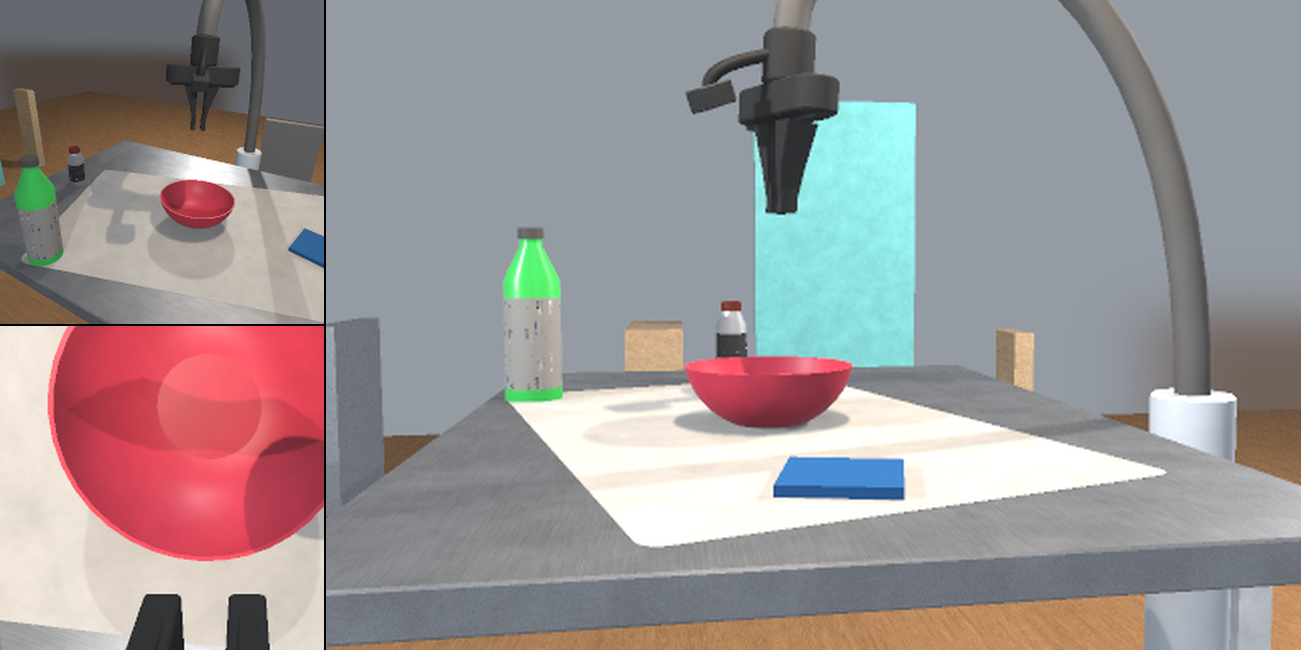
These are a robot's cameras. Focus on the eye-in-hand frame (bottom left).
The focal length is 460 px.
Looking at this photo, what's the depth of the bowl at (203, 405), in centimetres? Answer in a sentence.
In this image, the depth of the bowl at (203, 405) is roughly 31.7 cm.
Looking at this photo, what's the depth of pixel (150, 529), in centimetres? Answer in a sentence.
In this image, the depth of pixel (150, 529) is roughly 30.6 cm.
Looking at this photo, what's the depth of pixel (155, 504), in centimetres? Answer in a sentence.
In this image, the depth of pixel (155, 504) is roughly 31.9 cm.
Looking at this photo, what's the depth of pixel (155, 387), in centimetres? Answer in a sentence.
In this image, the depth of pixel (155, 387) is roughly 31.7 cm.
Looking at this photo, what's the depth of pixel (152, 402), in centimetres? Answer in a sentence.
In this image, the depth of pixel (152, 402) is roughly 32.1 cm.
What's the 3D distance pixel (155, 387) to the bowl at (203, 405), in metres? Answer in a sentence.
The straight-line distance between pixel (155, 387) and the bowl at (203, 405) is 0.034 m.
